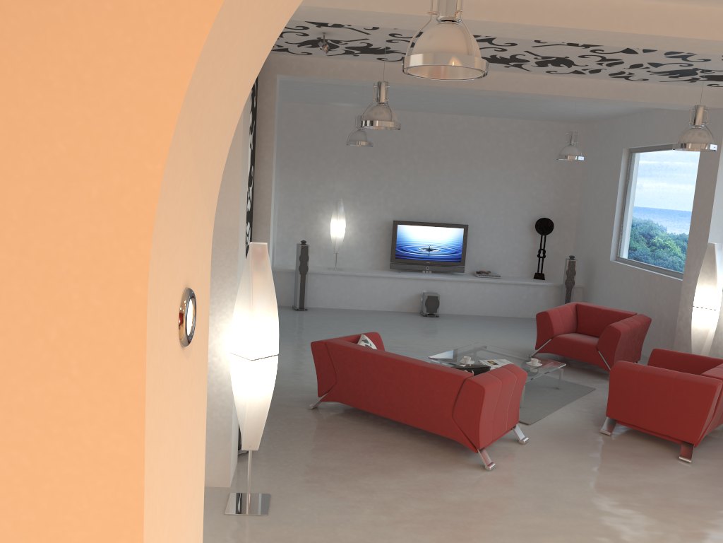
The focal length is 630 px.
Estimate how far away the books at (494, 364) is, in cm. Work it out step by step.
Endpoints: (482, 364), (513, 363)
Actual size ≈ 33.9 cm
Size in pixels = √((513 - 482)² + (364 - 363)²) = 31 px
Distance = focal length × actual size / size in pixels = 630 × 33.9 / 31 = 688.9 cm
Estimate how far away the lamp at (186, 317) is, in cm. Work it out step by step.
Endpoints: (188, 288), (185, 346)
Actual size ≈ 10.3 cm
Size in pixels = √((188 - 185)² + (346 - 288)²) = 58 px
Distance = focal length × actual size / size in pixels = 630 × 10.3 / 58 = 111.9 cm
